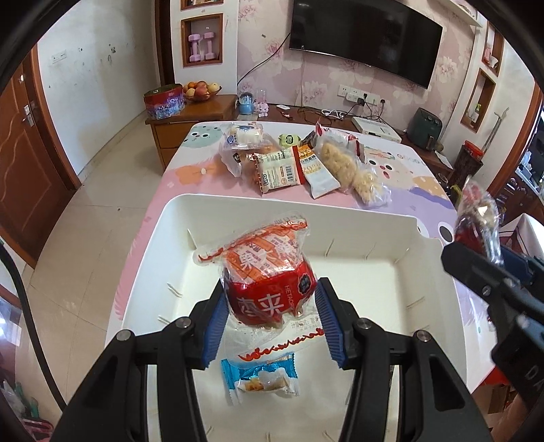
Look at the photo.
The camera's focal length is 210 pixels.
Which has more distance from the camera: the red snack at (269,286) or point (207,79)?
Point (207,79)
Which has more distance from the camera: point (118,245) or the white bin at (204,218)?
Point (118,245)
Which has more distance from the camera: point (114,319) or point (296,137)?
Point (296,137)
Which has more distance from the camera: point (216,222) or point (162,297)?
Point (216,222)
